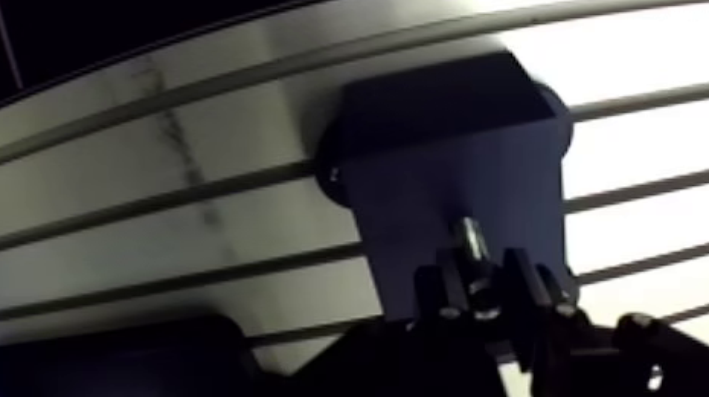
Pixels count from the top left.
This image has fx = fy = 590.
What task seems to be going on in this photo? Reaching for a dark blue block
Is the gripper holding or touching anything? The gripper's fingers overlap the dark boxy object in view, but it isn't clear whether they are touching it.
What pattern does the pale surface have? It has dark, roughly parallel lines running across it, like slats or grooves.
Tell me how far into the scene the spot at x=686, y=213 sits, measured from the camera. 0.284 m
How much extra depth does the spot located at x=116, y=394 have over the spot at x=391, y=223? 0.143 m
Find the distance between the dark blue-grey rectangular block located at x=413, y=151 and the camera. 0.192 m
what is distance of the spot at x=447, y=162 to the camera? 0.193 m
